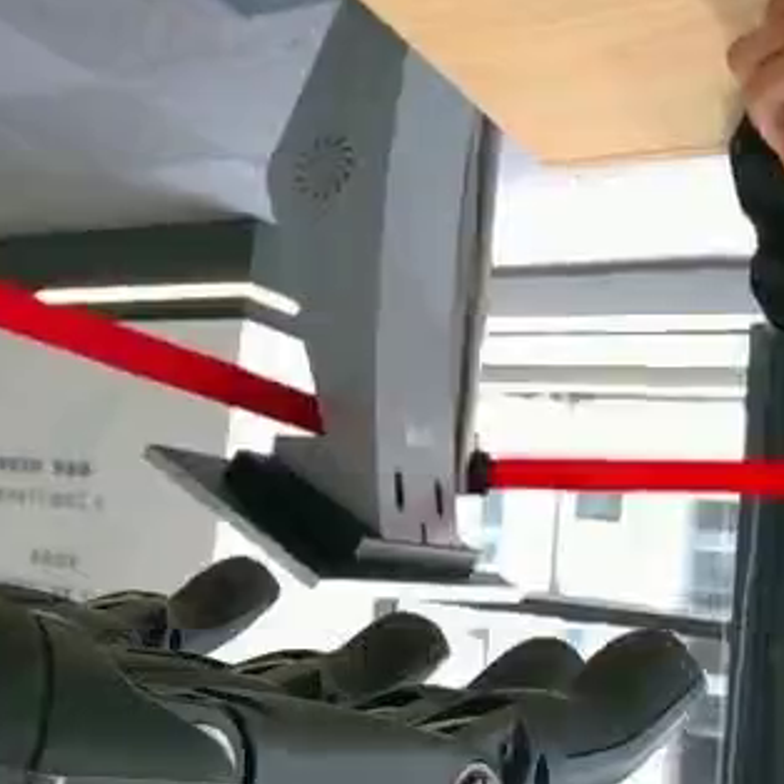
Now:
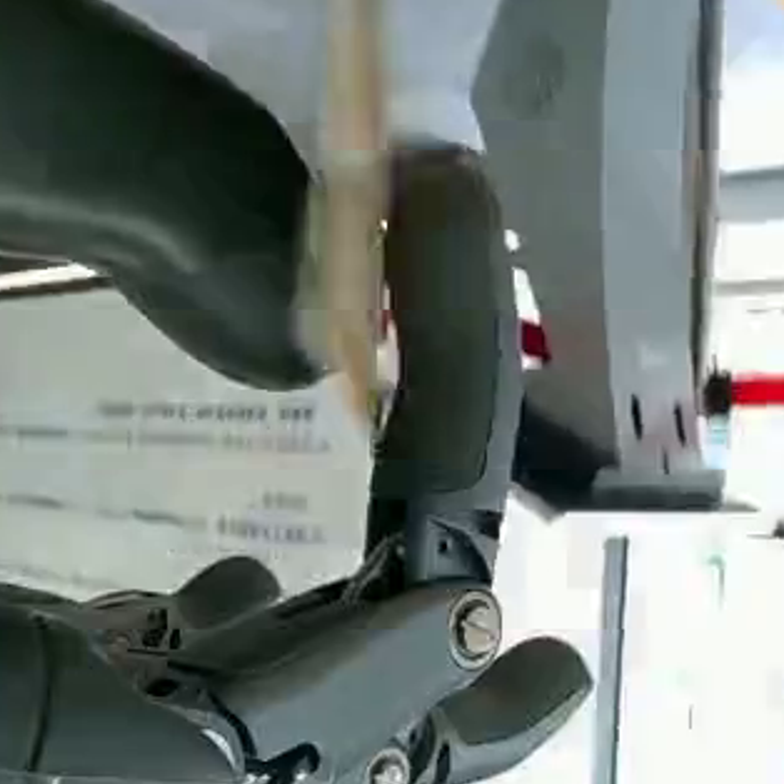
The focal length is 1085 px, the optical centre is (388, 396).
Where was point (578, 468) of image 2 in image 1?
[342, 536]
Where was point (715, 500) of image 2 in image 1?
[468, 573]
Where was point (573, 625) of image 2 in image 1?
hidden
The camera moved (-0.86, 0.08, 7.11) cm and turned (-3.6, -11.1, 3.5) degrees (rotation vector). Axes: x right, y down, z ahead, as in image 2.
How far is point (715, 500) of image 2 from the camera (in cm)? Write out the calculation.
Same point in image 1: (468, 573)
Lens distortion: small
Without the rotation = (468, 573) rotated by (3.6, 11.1, -3.5) degrees = (693, 496)
Shift in x = 693 − 715 = -22 px
Pixels from centre = 693 − 388 = 305 px
Depth = (focal length × move right − pixels from centre × move ahead) ÷ shift = (1085 × (-0.86) − 305 × 7.11) ÷ (-22) = (-933.1 − 2168.55) ÷ (-22) = -3101.65 ÷ (-22) = 141.0 cm
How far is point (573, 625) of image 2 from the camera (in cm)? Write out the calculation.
Same point in image 1: hidden, so can't triangulate
Estimated depth ≈ 425.5 cm
